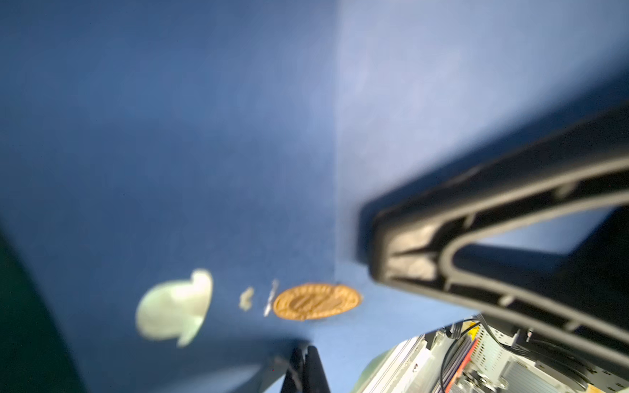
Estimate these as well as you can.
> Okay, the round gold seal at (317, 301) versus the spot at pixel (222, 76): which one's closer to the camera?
The spot at pixel (222, 76).
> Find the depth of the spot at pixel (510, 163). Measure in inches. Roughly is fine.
~2 in.
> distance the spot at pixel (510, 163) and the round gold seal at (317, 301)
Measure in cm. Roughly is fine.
~6 cm.
